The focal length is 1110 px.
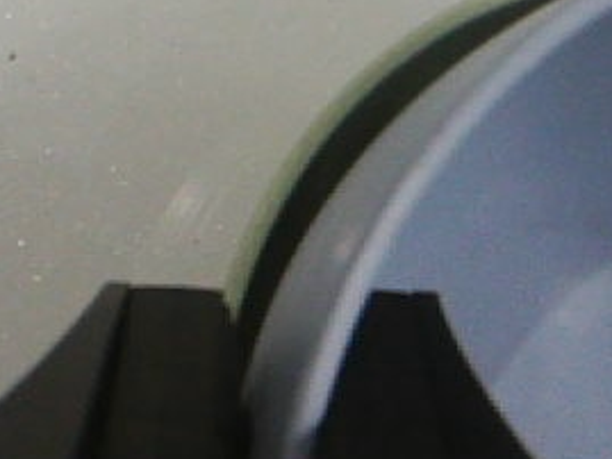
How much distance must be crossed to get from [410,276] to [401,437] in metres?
0.067

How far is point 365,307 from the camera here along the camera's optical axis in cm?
11.0

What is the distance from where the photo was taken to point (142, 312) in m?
0.109

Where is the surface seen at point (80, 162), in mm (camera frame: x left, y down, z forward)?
(40, -12, 196)

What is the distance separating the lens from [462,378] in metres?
0.101

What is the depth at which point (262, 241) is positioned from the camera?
0.198 meters

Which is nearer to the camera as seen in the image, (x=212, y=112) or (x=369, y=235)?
(x=369, y=235)

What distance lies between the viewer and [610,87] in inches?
5.88

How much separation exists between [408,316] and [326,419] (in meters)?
0.018

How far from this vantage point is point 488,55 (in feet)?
0.404

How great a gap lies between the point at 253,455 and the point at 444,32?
0.127m

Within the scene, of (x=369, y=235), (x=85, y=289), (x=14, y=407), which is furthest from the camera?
(x=85, y=289)

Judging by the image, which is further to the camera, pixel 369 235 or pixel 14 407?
pixel 369 235

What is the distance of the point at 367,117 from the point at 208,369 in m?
0.113

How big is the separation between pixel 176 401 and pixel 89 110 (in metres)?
0.111

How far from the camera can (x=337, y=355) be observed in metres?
0.102

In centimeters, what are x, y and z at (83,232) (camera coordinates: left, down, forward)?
(3.9, 0.1, 19.6)

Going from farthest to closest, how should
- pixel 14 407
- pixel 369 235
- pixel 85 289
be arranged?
1. pixel 85 289
2. pixel 369 235
3. pixel 14 407

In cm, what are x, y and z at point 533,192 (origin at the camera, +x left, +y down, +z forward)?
(-3.2, -0.5, 16.0)

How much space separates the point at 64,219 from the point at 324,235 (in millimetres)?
89

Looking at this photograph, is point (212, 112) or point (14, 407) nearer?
point (14, 407)

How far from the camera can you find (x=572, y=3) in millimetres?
127

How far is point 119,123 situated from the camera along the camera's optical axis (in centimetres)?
19.8
